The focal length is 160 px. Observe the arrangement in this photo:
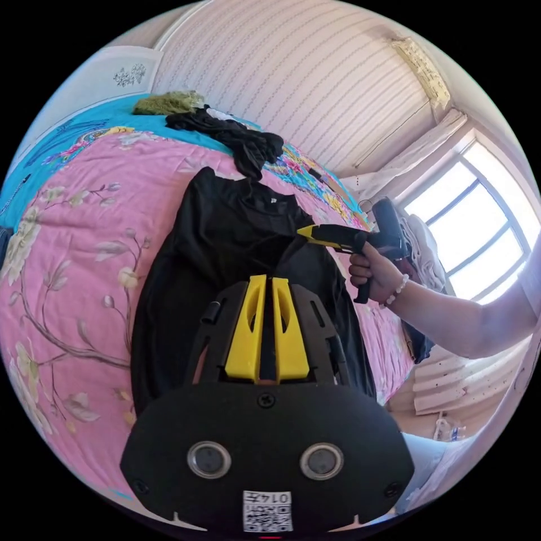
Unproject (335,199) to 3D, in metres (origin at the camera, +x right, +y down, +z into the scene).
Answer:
(0.448, -0.548, 1.016)

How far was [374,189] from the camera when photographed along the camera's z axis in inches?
69.50

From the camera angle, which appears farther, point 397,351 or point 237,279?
point 397,351

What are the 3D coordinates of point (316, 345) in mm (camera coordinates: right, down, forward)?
(21, 34, 71)

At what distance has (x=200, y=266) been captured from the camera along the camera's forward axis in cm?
23.8

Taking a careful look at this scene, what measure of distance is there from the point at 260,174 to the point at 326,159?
181.3 cm

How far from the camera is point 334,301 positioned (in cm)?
37.4

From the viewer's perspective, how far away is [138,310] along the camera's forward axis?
0.504ft

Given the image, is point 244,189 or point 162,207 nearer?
point 162,207

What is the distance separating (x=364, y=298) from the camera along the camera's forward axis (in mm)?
254

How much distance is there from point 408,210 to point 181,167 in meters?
2.657

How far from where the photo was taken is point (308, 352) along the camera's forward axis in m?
0.068

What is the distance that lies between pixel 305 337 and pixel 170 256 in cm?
23.2

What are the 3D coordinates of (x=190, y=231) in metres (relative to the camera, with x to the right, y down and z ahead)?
(-0.147, -0.078, 0.252)

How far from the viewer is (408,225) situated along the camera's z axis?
0.603 meters

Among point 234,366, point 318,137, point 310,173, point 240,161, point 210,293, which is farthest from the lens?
point 318,137

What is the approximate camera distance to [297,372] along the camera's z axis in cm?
6.0

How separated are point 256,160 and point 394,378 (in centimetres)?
102.7

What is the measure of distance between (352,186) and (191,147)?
2092 mm

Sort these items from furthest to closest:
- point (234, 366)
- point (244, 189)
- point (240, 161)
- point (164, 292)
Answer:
point (240, 161) → point (244, 189) → point (164, 292) → point (234, 366)

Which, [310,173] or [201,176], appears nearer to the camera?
[201,176]

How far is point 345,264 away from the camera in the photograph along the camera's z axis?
569mm

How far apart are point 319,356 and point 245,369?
34mm
